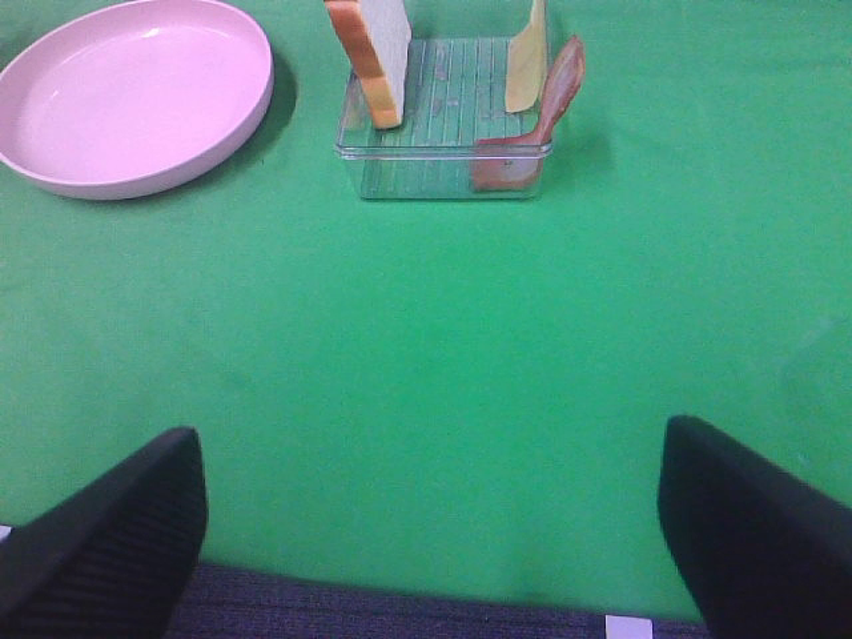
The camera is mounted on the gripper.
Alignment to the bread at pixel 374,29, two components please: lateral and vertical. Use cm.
Left by 2.5 centimetres and up by 7.9 centimetres.
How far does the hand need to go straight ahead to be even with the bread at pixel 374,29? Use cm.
35.5 centimetres.
